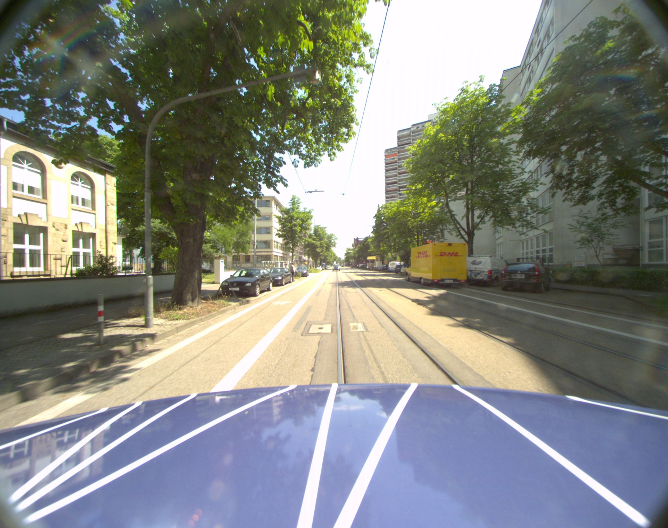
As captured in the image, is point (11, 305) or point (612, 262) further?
point (612, 262)

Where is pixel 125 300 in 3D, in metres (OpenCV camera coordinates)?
(-8.78, 1.40, 9.81)

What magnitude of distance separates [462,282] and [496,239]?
1099 inches

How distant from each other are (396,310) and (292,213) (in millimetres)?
19805

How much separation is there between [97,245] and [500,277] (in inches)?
1014

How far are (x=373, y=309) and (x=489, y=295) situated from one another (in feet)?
25.7

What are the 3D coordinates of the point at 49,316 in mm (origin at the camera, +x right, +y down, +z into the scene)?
(-8754, 1515, 7190)

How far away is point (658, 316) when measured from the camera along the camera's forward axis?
671cm

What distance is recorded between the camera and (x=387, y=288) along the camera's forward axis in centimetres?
1531

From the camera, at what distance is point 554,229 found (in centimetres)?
1922

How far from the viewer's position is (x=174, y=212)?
23.3ft

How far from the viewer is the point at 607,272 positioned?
13.8 metres

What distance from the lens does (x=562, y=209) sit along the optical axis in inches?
744

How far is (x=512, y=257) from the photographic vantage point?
29.3 metres

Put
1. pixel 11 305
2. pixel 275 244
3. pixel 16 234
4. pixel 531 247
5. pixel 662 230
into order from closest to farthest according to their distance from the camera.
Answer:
pixel 11 305
pixel 16 234
pixel 662 230
pixel 531 247
pixel 275 244

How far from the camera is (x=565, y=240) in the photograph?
18838mm

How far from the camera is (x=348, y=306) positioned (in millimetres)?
9334

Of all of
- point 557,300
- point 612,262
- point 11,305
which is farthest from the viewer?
point 612,262

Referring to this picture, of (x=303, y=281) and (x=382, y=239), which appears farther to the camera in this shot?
(x=382, y=239)

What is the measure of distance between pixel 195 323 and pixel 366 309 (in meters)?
5.42

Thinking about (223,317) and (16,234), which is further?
(16,234)

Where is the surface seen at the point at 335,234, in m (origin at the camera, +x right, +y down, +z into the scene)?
(0.14, -9.75, 71.40)

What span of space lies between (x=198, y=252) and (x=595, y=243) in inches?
1052
